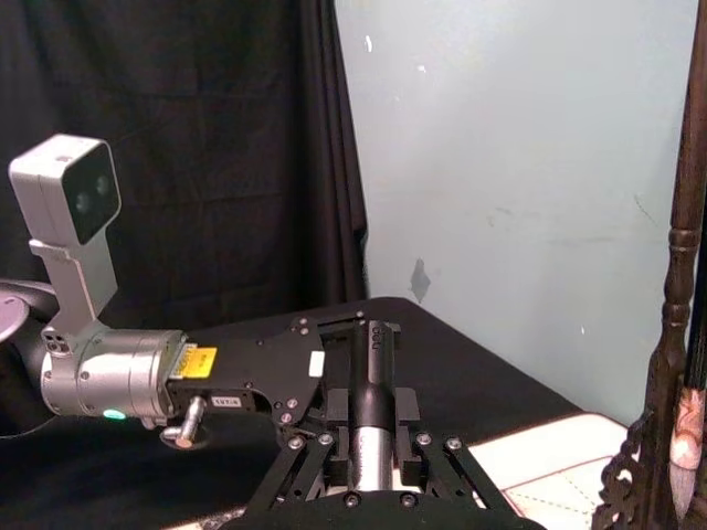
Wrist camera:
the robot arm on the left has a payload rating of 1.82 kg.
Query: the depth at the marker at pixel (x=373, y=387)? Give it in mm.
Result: approximately 161 millimeters
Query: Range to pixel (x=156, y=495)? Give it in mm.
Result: approximately 342 millimeters
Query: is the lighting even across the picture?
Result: no, the pale wall and the white surface at the lower right are bright while the black cloth areas are quite dark.
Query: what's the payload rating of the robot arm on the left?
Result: the robot arm on the left is rated for a payload of 1.82 kg.
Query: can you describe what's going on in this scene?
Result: a silver and black robot arm with a camera mounted on it reaches in from the left over a surface covered in dark cloth. in the foreground, a gripper is by a black and silver cylindrical object. behind them are a black curtain and a pale wall, with a carved dark wooden post and a brush-like object on the right.
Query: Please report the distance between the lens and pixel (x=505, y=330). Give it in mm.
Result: approximately 527 millimeters
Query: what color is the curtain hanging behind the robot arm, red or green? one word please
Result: black
